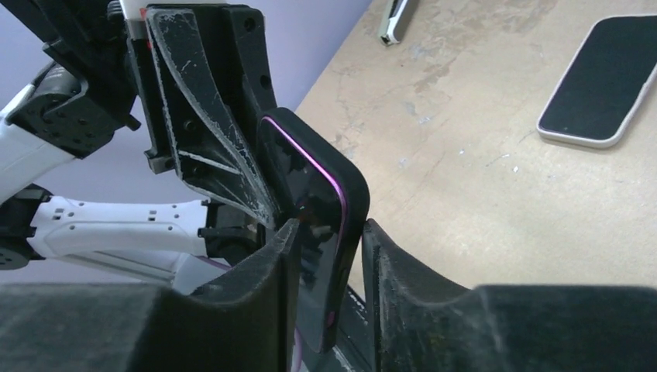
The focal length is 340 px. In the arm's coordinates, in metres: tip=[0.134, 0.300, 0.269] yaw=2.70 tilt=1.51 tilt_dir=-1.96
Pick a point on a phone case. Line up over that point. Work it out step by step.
Phone case: at (598, 143)
Spot straight below the gripper: (331, 225)
Gap right in the image: about 0.128 m
Gap up in the image: about 0.146 m
Image right, in the arm's axes = (cos(yaw), sin(yaw)) = (cos(2.70), sin(2.70)) = (-0.904, 0.427)
Image up, in the arm's axes = (-sin(yaw), cos(yaw)) = (-0.427, -0.904)
Move = gap right * image right + gap up * image up = 0.128 * (-0.904, 0.427) + 0.146 * (-0.427, -0.904) = (-0.178, -0.077) m
Goal = tip + move = (0.134, 0.300) + (-0.178, -0.077) = (-0.044, 0.223) m
Length of the move = sqrt((-0.178)^2 + (-0.077)^2) = 0.194 m
Already lined up (within 0.02 m)? 0.194 >= 0.02, so no
